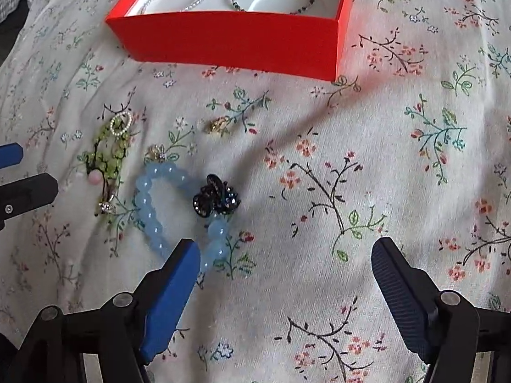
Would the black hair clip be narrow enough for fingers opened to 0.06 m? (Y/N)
Y.
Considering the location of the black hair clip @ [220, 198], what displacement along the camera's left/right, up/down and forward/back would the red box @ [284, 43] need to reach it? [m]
Left by 0.035 m, down by 0.092 m, back by 0.007 m.
